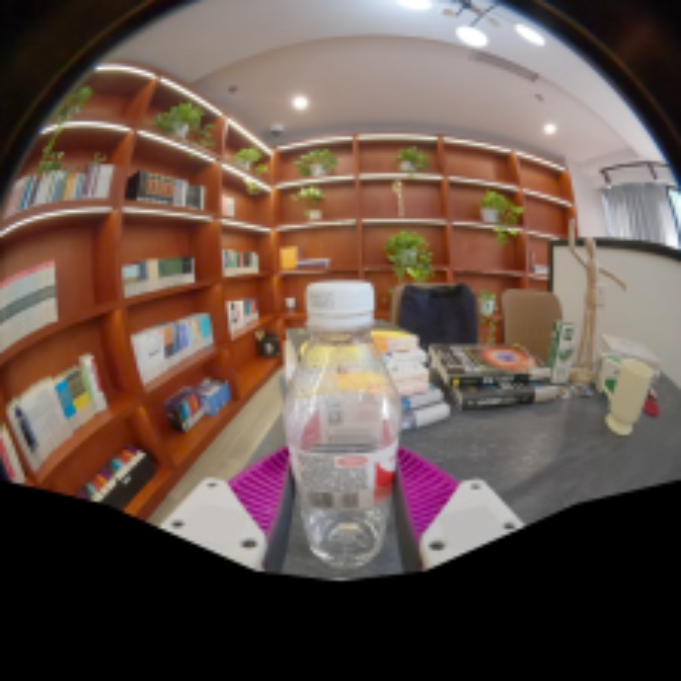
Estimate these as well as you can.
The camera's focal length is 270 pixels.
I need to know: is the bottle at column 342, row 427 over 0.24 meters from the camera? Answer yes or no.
no
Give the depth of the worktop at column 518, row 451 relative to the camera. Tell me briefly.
Looks like 0.28 meters.
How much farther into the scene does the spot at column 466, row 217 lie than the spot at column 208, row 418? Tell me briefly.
The spot at column 466, row 217 is 0.53 meters farther back.
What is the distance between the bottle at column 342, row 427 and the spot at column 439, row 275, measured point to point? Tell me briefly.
I get 2.41 meters.
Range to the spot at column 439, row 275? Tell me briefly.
About 2.26 meters from the camera.
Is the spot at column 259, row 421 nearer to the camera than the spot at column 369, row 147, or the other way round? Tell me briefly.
The spot at column 259, row 421 is closer.
